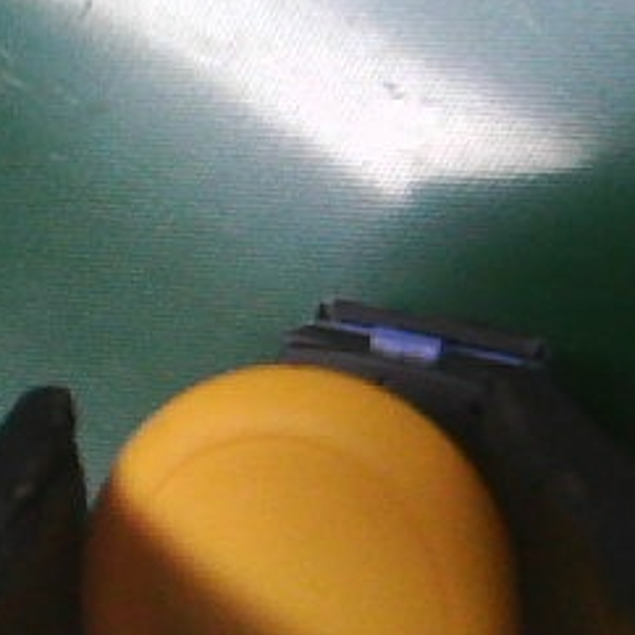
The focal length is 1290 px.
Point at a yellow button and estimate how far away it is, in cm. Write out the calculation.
Position in the image: (305, 589)
Opposite edges: (85, 578), (512, 578)
Apparent size = 512 - 85 = 427 px
Physical size ≈ 3.3 cm
Distance = focal length * physical size / apparent size = 1290 * 3.3 / 427 = 10.0 cm
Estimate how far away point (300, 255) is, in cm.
20.0
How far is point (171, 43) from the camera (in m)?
0.205
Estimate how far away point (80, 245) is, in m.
0.207
